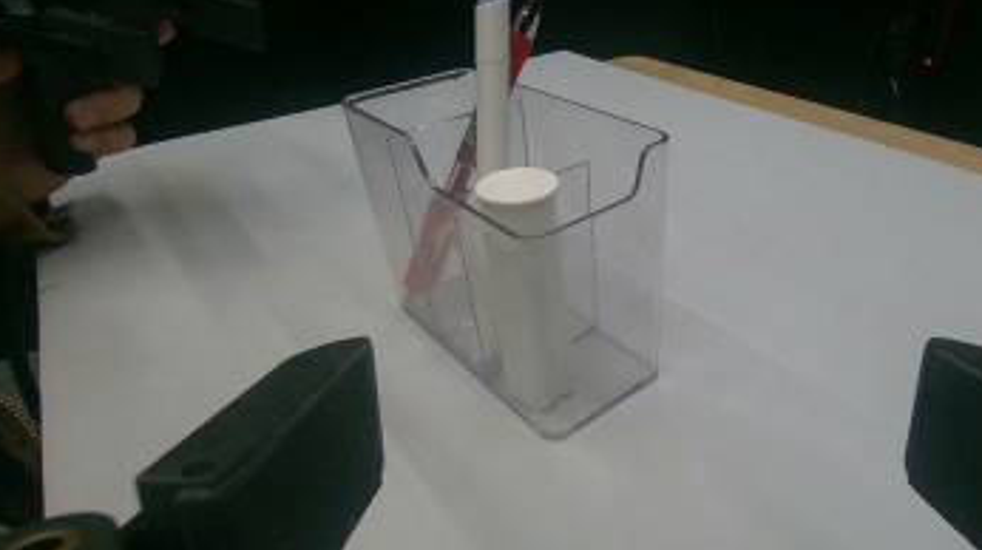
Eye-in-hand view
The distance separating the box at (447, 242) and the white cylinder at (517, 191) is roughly 3.9 cm.
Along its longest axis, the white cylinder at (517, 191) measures 8.4 cm.
